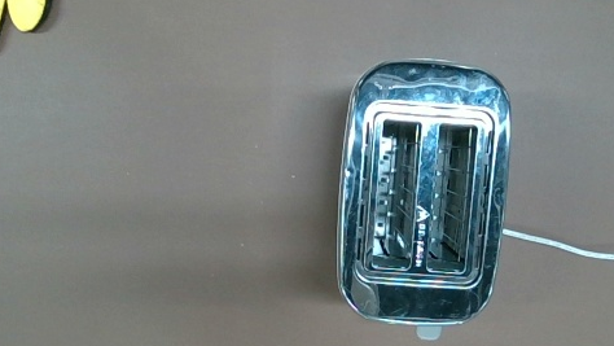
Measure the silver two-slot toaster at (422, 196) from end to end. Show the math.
True size ≈ 24.8 cm
Opposite edges: (411, 322), (434, 60)
Size in the image = √((434 - 411)² + (322 - 60)²) = 263 px
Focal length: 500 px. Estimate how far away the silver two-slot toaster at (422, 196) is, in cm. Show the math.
Depth = focal length × true size / size in the image = 500 × 24.8 / 263 = 47.1 cm
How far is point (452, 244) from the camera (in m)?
0.52
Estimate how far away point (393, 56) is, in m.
0.64
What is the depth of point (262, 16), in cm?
62.8
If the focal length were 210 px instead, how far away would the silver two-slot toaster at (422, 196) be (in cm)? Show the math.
Depth = focal length × true size / size in the image = 210 × 24.8 / 263 = 19.8 cm
